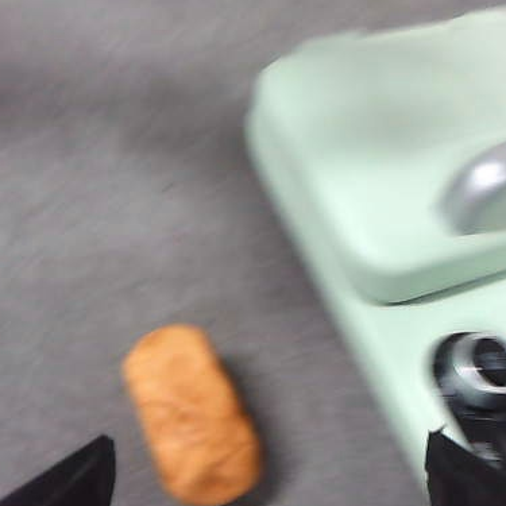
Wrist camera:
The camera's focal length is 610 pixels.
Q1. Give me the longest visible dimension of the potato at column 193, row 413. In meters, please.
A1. 0.095

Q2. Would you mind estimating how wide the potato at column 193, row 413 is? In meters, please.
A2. 0.050

